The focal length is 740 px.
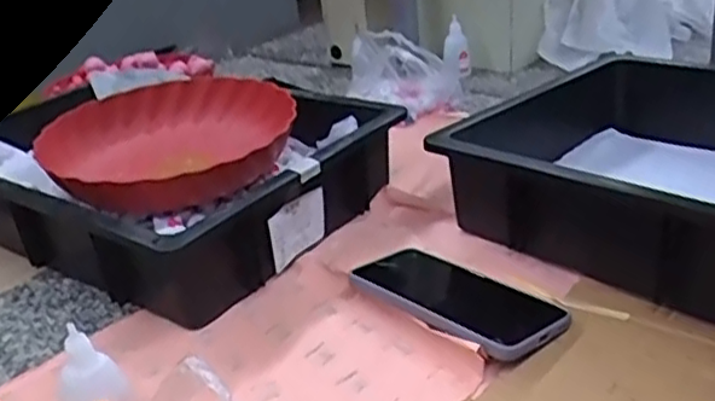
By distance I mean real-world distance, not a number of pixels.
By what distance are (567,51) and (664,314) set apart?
2.163ft

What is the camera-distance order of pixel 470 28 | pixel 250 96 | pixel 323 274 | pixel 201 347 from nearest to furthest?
pixel 201 347 → pixel 323 274 → pixel 250 96 → pixel 470 28

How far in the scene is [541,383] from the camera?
48.9cm

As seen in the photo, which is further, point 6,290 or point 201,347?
point 6,290

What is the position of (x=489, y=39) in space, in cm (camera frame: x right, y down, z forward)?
(19.2, -23.5, 107.5)

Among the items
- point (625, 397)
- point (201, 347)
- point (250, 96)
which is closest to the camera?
point (625, 397)

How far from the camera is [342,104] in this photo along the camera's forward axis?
0.754 m

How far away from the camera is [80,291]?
26.15 inches

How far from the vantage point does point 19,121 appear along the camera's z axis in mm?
977

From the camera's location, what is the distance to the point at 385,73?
0.983 metres

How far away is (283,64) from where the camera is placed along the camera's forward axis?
4.221 ft

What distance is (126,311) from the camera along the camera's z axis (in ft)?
2.068

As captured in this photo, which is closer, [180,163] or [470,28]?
[180,163]

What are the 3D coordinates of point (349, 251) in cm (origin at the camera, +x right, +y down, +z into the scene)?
(-0.7, 4.6, 65.9)

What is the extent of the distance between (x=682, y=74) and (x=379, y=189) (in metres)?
0.338

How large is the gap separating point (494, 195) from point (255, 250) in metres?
0.203

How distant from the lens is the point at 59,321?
623 millimetres

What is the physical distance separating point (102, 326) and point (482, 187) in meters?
0.338

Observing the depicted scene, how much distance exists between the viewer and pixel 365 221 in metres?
0.713

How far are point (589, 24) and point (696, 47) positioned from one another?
0.157 meters

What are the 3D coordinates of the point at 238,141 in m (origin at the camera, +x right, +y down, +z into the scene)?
(-0.126, -0.062, 0.784)

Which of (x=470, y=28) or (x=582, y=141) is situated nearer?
(x=582, y=141)

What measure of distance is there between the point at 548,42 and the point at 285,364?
2.488ft
